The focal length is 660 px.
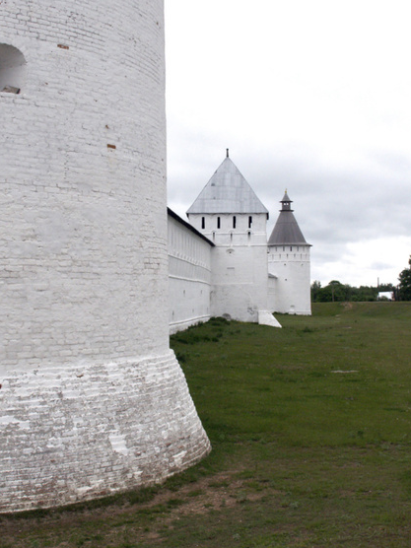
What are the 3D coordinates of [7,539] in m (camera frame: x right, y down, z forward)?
(-2.27, 3.04, 7.73)

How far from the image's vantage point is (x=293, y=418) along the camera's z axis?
14091 millimetres

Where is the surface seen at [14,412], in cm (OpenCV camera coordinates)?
(-248, 179, 868)

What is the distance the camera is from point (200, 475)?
10335 millimetres

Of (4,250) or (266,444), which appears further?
(266,444)

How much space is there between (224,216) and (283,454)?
117ft

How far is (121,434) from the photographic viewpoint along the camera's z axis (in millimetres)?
9501

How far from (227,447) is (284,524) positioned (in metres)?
3.81

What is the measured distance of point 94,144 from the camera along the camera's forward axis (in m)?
9.92

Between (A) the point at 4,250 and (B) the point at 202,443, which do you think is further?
(B) the point at 202,443

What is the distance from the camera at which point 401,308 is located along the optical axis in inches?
2725

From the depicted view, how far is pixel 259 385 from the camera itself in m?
17.5

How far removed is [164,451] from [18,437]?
2.42m

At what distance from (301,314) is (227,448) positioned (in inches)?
1867

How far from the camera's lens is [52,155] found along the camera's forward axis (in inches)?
372

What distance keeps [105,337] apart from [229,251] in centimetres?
3658

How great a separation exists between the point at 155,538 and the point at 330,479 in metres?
3.28

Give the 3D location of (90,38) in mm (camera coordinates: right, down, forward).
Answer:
(-1765, -3599, 9952)

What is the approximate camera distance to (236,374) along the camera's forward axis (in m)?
19.1

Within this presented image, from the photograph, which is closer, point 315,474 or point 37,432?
point 37,432

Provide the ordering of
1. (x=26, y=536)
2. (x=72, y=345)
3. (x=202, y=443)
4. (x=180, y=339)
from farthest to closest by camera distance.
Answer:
(x=180, y=339)
(x=202, y=443)
(x=72, y=345)
(x=26, y=536)

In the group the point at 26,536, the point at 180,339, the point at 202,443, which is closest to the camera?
the point at 26,536

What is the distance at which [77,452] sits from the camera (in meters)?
8.98
